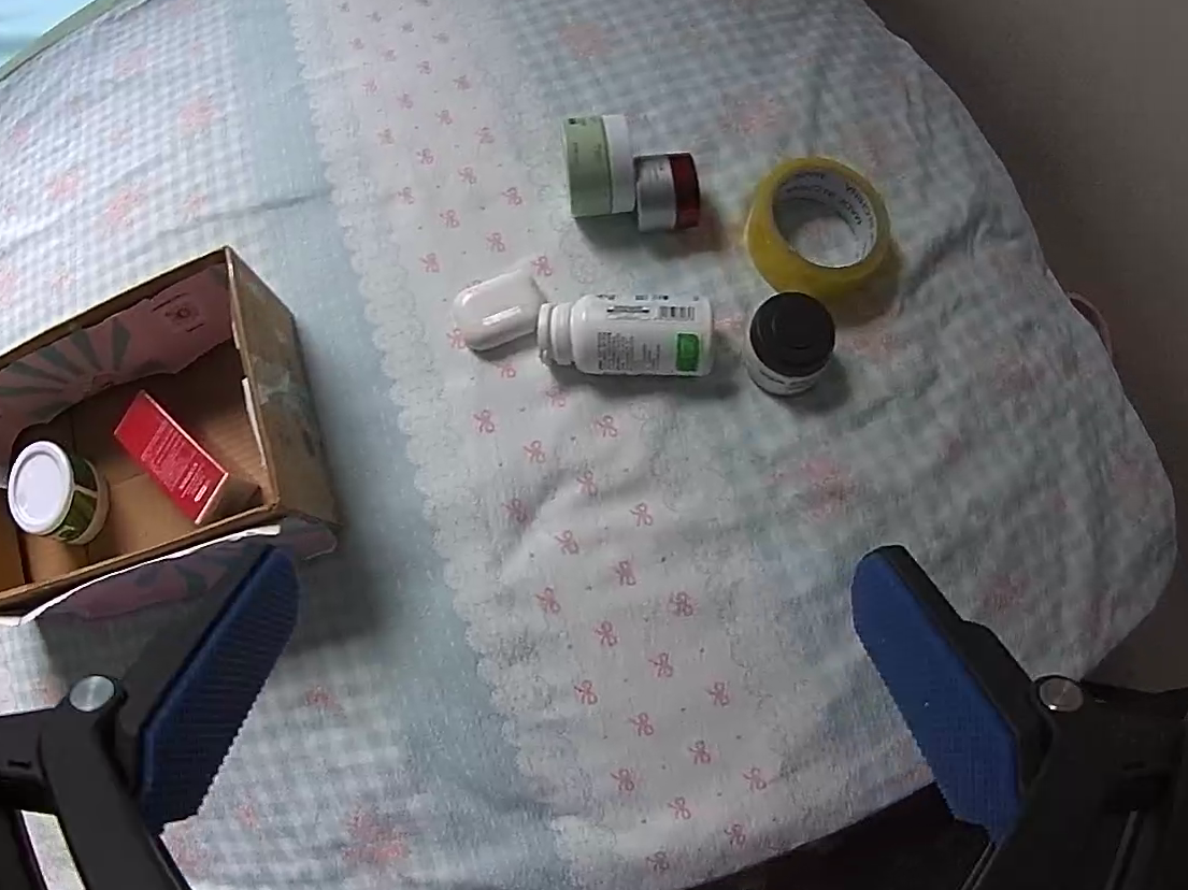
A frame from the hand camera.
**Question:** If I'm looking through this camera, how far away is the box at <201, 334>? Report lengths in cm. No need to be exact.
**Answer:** 41 centimeters

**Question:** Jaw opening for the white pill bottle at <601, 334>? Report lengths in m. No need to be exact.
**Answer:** 0.05 meters

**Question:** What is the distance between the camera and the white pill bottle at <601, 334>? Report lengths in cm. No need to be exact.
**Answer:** 39 centimeters

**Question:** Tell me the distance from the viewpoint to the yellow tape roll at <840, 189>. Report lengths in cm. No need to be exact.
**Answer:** 43 centimeters

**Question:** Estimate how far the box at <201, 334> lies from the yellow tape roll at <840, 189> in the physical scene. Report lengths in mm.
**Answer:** 464 millimeters

